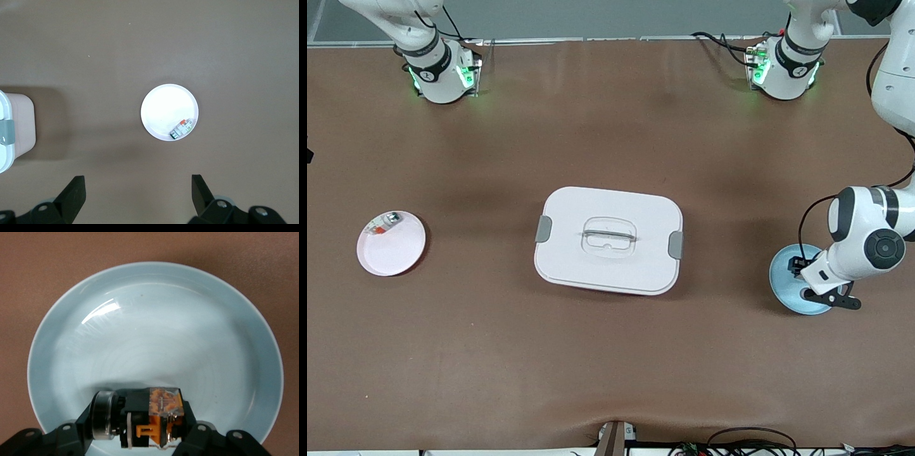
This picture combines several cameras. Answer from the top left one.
What is the lateral distance, with direction, from the gripper tips to the white plate located at <161, 105>?
A) 5.0 centimetres to the right
B) 5.0 centimetres to the left
A
Guess how far the white plate located at <161, 105> is from the lens.
A) 59.1 centimetres
B) 111.5 centimetres
C) 210.2 centimetres
A
